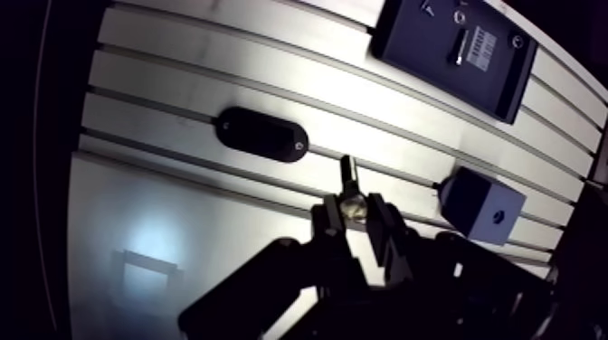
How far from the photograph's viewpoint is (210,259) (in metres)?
0.410

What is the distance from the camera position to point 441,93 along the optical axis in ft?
1.287

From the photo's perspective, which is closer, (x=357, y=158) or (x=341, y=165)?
(x=341, y=165)

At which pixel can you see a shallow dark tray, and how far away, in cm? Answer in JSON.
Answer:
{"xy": [413, 46], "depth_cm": 36.1}

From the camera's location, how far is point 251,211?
396 mm

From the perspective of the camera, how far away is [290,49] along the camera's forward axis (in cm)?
36.2

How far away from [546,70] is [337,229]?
0.477m

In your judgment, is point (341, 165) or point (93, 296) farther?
point (93, 296)

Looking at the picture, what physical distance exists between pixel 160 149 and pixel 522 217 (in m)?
0.546

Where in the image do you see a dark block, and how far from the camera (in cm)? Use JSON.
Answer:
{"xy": [484, 207], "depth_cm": 36.8}

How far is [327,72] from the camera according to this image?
36.8 centimetres

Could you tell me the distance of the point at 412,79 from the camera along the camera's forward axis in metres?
0.382

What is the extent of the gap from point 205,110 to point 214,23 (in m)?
0.096

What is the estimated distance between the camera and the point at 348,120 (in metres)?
0.388

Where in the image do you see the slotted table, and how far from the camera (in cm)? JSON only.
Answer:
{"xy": [181, 64], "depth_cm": 35.1}

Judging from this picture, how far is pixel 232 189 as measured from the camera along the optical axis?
0.398m

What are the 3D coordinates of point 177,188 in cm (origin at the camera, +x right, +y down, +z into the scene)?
(-12.7, 1.7, 37.7)

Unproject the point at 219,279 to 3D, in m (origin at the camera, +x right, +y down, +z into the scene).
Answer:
(-0.091, 0.135, 0.420)

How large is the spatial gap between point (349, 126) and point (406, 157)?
0.085m

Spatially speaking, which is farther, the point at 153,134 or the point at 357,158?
the point at 357,158
